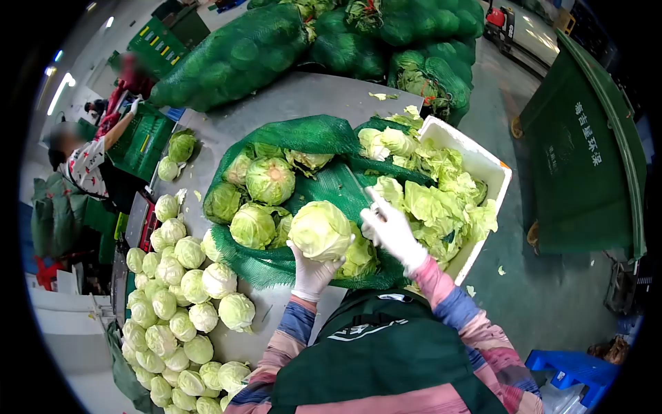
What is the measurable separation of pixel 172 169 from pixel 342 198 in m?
0.855

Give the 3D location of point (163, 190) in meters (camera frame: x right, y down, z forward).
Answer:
(-0.962, -0.112, 0.852)

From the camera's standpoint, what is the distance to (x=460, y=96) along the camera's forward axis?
673 millimetres

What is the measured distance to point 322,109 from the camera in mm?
750

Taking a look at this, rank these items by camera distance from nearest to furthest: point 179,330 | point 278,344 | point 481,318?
1. point 481,318
2. point 278,344
3. point 179,330

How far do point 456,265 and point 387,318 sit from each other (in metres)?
0.504

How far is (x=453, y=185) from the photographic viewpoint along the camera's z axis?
0.593 meters

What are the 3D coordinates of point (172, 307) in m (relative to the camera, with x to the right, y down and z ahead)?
(-0.600, 0.346, 0.519)

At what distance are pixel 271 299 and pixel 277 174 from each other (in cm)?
41.0

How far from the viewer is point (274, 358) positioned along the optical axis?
0.323 metres

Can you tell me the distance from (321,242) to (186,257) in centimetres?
58.3

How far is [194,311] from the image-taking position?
556 millimetres

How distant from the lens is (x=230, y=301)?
0.543 meters

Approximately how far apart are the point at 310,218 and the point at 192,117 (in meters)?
1.141

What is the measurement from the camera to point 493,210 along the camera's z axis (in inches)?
25.35

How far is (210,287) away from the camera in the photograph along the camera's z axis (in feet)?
1.844

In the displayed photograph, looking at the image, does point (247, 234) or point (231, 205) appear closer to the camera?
point (247, 234)

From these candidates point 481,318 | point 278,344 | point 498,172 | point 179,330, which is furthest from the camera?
point 498,172

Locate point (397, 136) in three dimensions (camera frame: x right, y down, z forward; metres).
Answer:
(0.174, -0.224, 0.596)

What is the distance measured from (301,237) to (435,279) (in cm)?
25.0

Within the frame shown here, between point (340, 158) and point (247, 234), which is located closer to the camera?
point (247, 234)

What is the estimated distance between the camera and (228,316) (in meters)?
0.522

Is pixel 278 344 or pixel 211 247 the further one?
pixel 211 247
